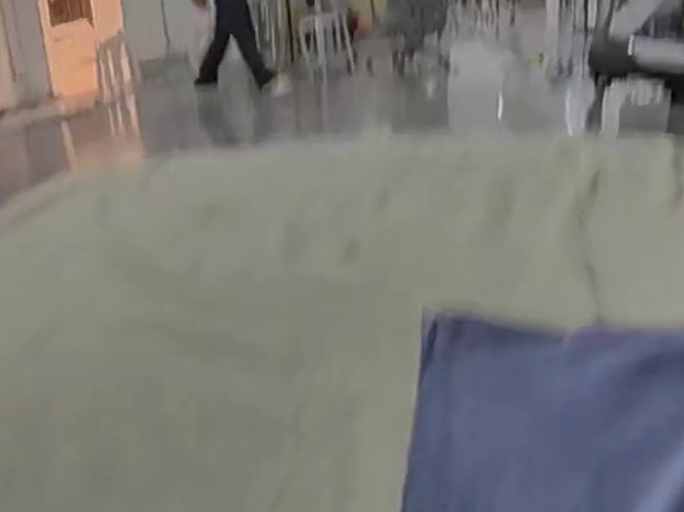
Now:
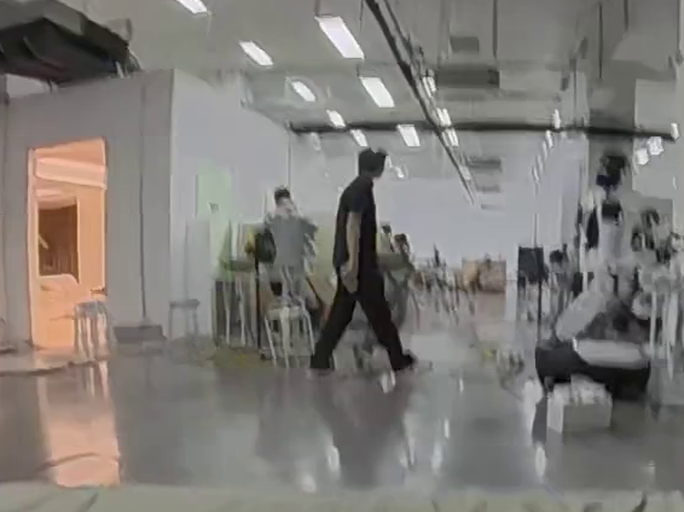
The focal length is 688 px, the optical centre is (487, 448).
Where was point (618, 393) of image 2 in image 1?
[675, 94]
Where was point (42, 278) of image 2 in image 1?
[55, 28]
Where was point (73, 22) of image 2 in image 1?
out of view
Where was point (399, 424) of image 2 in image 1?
[446, 120]
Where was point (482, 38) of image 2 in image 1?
out of view
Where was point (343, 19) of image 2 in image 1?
out of view
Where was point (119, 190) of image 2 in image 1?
out of view
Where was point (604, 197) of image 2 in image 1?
out of view
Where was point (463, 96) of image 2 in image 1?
out of view
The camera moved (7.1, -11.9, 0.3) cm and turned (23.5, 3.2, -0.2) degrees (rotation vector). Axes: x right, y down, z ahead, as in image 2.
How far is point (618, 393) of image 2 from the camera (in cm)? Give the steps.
In image 1: (675, 94)
Lens distortion: too large to triangulate
Depth by eye: about 408.8 cm
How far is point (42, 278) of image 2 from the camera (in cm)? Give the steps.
In image 1: (55, 28)
Lens distortion: too large to triangulate
Depth by eye: about 633.5 cm
